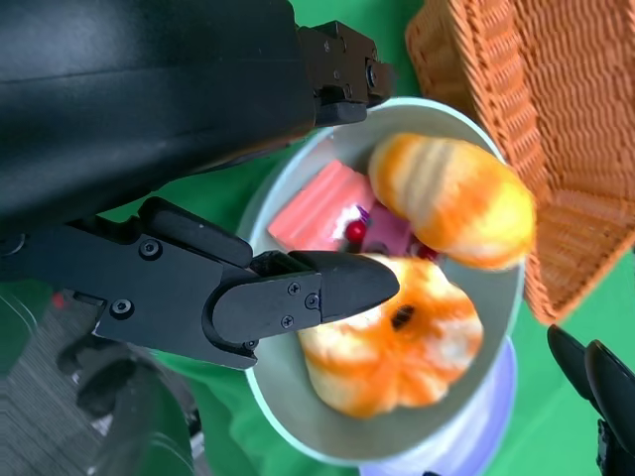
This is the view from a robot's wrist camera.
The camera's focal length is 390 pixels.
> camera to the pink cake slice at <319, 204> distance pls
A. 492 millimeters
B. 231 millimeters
B.
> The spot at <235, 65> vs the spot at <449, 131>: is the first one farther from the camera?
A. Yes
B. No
B.
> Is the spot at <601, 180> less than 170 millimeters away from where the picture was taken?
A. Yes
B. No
B.
